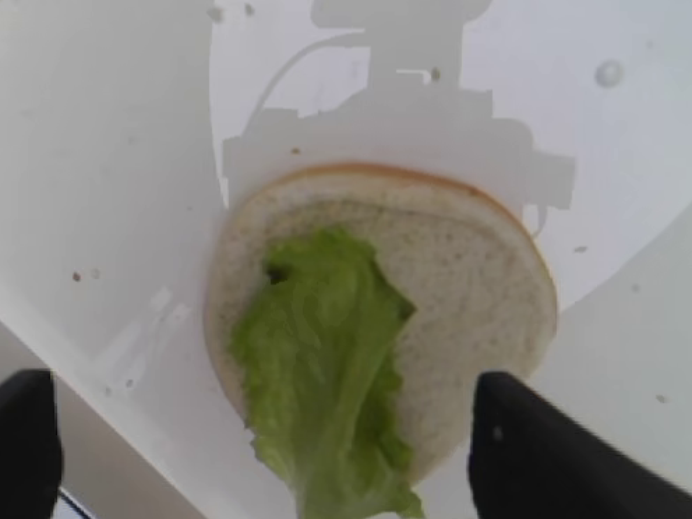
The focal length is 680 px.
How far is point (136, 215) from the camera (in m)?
0.19
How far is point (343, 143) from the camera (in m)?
0.17
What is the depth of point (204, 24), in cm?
17.0
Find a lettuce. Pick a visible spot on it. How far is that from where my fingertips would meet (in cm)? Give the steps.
Where the fingertips would meet: at (265, 424), depth ≈ 11.9 cm
Lettuce: at (313, 341), depth ≈ 16.6 cm
Ahead = object depth − fingertip depth = 16.6 − 11.9 = 4.7 cm
Right of the fingertips ≈ 1.2 cm
Down from the fingertips ≈ -0.7 cm
Total distance = √(ahead² + right² + down²) = √(4.7² + 1.2² + (-0.7)²) = 4.9 cm
